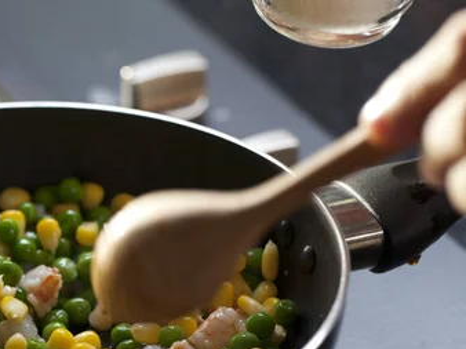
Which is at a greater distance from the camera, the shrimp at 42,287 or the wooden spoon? Farther: the shrimp
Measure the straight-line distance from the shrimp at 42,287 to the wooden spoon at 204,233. approx 119 millimeters
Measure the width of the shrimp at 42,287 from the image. It's about 18 millimeters across.
